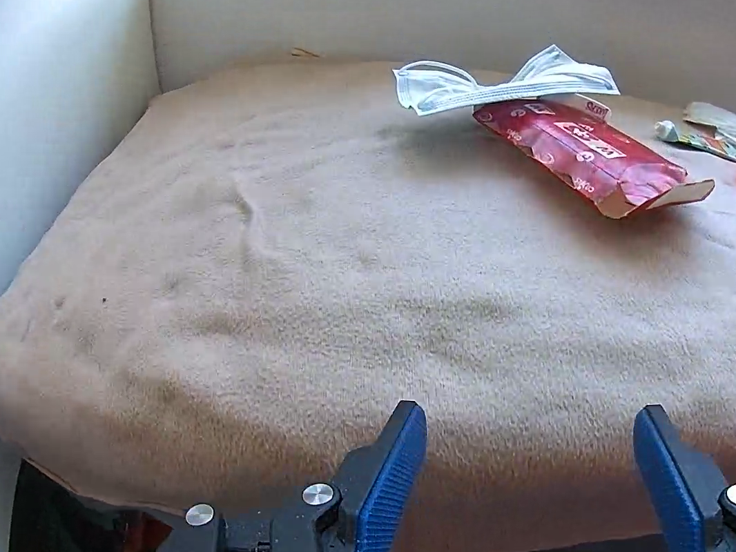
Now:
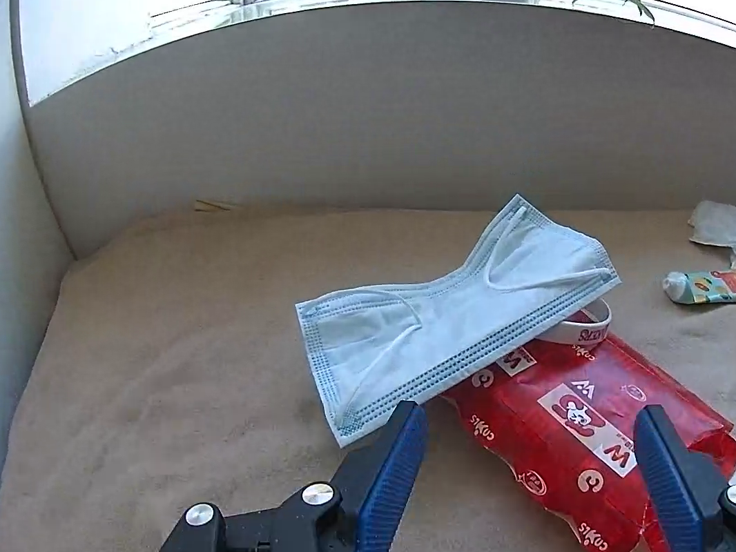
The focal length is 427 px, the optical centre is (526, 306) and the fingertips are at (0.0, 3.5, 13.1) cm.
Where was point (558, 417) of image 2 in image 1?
[566, 130]
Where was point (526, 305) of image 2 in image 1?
[550, 80]
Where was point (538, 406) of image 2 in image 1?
[552, 124]
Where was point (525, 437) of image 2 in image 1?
[541, 136]
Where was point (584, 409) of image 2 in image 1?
[586, 132]
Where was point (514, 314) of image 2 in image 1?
[541, 81]
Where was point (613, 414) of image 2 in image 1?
[606, 141]
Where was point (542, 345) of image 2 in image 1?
[559, 105]
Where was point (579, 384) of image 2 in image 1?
[584, 125]
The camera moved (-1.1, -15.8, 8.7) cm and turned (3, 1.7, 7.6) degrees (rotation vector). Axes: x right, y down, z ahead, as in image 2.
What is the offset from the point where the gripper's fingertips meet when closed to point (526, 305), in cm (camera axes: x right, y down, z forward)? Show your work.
Same point in image 1: (550, 80)
Lens distortion: too large to triangulate
Depth ≈ 21.4 cm
Right of the camera = (x - centre x) * depth / focal length = (526 - 526) * 21.4 / 427 = 0.0 cm
Down from the camera = (y - centre y) * depth / focal length = (305 - 306) * 21.4 / 427 = -0.1 cm
Offset = (right, down, depth) - fingertips = (0.0, -0.1, 21.4) - (0.0, 3.5, 13.1) = (0.0, -3.6, 8.3) cm
Would the fingertips close on that exact spot? no
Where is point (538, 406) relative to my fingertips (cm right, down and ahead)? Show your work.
Same point in image 1: (552, 124)
Lens distortion: too large to triangulate
Depth ≈ 19.5 cm
Right of the camera = (x - centre x) * depth / focal length = (538 - 526) * 19.5 / 427 = 0.5 cm
Down from the camera = (y - centre y) * depth / focal length = (406 - 306) * 19.5 / 427 = 4.6 cm
Offset = (right, down, depth) - fingertips = (0.5, 4.6, 19.5) - (0.0, 3.5, 13.1) = (0.5, 1.1, 6.4) cm
Would the fingertips close on that exact spot? no
